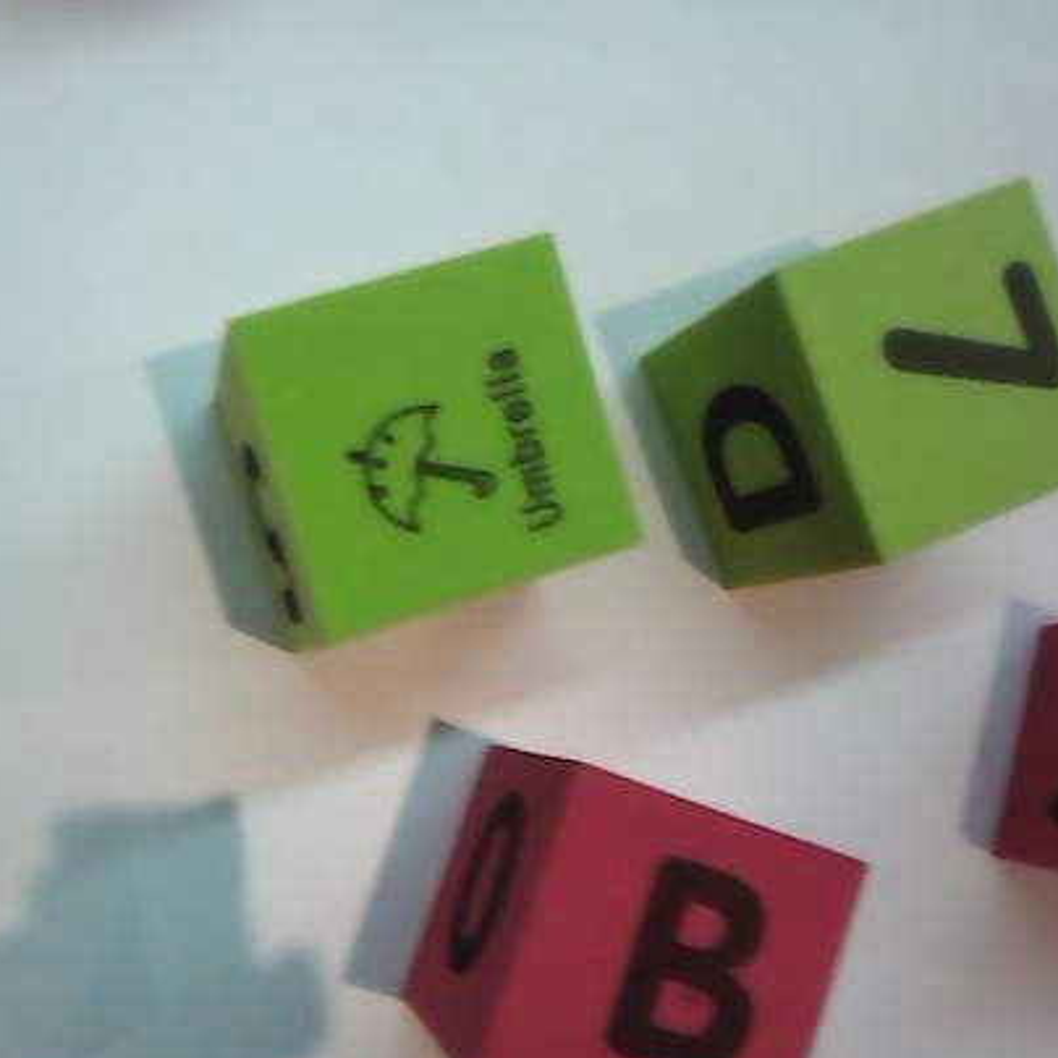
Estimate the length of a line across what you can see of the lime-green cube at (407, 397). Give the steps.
Actual size ≈ 4.8 cm
Edges: (374, 283), (466, 597)
Size in the image = √((466 − 374)² + (597 − 283)²) = 327 px
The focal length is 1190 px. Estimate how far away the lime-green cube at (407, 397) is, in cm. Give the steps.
Depth = focal length × actual size ÷ size in the image = 1190 × 4.8 ÷ 327 = 17.5 cm
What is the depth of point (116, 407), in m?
0.217
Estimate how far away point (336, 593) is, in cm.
17.3
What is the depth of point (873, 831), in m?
0.242
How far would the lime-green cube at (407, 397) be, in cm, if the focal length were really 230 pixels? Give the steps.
Depth = focal length × actual size ÷ size in the image = 230 × 4.8 ÷ 327 = 3.4 cm
